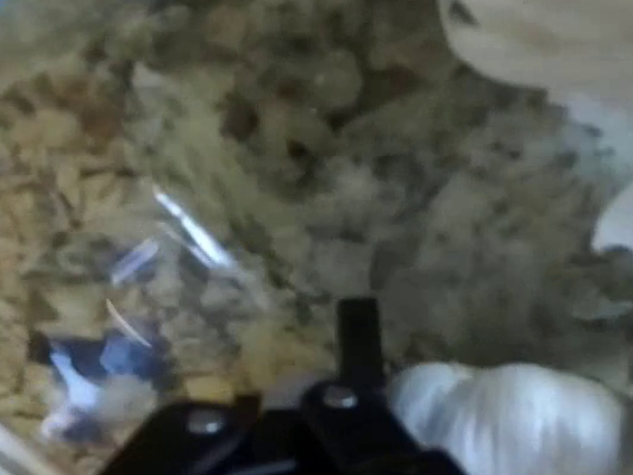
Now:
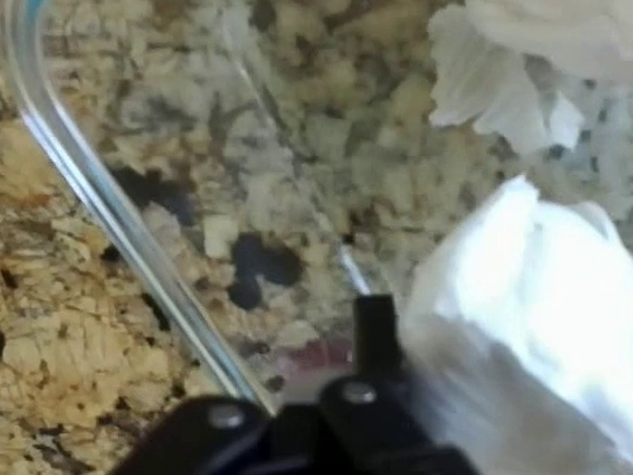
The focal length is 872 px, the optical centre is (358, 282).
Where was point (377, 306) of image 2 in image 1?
on the gripper
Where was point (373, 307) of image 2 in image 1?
on the gripper
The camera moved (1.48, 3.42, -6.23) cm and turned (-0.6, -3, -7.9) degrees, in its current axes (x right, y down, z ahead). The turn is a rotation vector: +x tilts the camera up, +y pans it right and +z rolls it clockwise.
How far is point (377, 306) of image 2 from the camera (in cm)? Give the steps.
Match in image 1: it moves with the camera, so can't triangulate
Estimated depth ≈ 15.7 cm
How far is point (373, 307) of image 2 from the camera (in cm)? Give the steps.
Match in image 1: it moves with the camera, so can't triangulate
Estimated depth ≈ 15.6 cm
